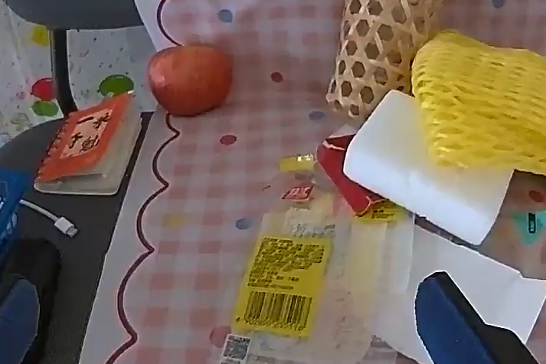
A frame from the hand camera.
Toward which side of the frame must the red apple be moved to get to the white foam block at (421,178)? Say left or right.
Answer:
right
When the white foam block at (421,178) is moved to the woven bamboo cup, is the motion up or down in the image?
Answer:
up
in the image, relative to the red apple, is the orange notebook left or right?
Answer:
left
